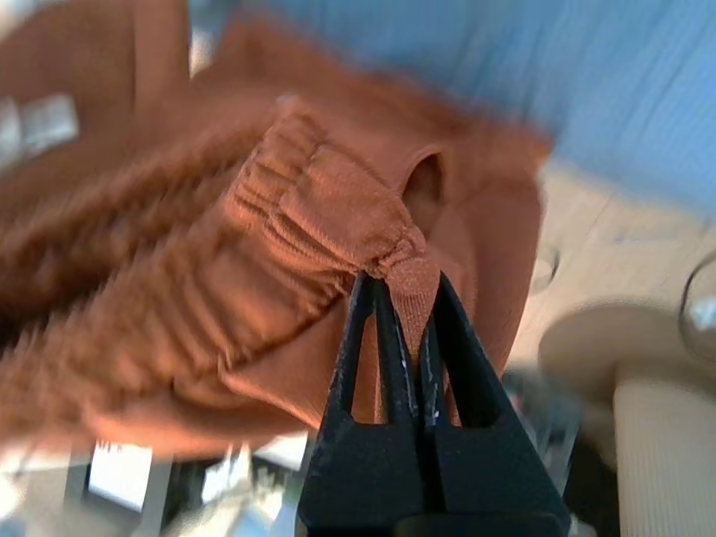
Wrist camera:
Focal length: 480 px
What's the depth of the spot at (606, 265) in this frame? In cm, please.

approximately 103.0 centimetres

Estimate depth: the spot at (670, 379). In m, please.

approximately 1.080 metres

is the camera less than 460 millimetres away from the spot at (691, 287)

no

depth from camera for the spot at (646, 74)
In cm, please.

approximately 31.7 centimetres

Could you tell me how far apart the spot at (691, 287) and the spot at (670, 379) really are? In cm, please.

approximately 22.9 centimetres

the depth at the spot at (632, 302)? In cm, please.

approximately 106.0 centimetres

